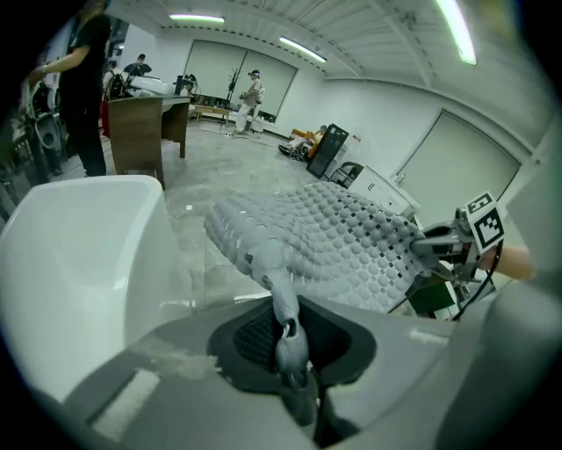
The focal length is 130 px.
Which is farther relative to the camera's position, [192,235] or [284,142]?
[284,142]

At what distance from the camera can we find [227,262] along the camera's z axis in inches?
29.05

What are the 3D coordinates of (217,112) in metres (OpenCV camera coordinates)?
(-1.860, -3.209, 2.812)

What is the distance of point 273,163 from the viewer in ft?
6.998

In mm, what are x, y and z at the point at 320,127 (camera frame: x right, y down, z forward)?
(1040, -2744, 3063)

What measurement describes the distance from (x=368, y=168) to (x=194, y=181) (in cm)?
237.0

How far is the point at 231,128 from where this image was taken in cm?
312.7

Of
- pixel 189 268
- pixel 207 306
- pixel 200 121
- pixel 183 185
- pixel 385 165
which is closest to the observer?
pixel 207 306

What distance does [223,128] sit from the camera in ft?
9.469

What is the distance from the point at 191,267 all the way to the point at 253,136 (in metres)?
3.687

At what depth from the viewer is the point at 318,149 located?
2.306 metres

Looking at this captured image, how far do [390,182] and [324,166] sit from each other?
4.176 feet

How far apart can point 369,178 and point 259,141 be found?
2693mm

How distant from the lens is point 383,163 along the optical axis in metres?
1.966

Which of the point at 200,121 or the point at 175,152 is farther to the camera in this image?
the point at 200,121

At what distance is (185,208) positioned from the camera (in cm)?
86.5

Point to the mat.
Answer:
(338, 251)

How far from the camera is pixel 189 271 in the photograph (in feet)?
2.007
